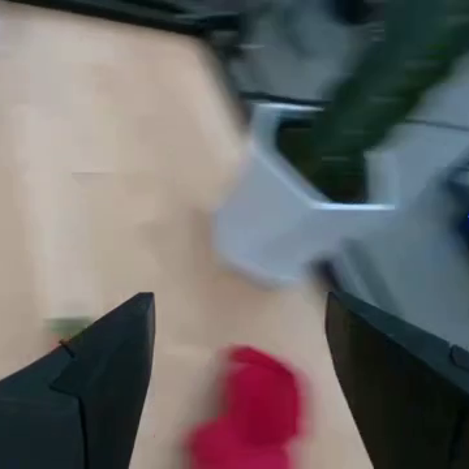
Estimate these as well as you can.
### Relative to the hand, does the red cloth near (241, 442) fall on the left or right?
right

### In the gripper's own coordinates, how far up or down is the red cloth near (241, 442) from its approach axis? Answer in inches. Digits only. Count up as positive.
-7.4

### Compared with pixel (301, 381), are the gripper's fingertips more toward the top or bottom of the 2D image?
top

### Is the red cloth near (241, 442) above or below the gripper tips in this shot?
below

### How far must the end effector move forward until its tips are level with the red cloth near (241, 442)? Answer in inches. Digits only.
5.3

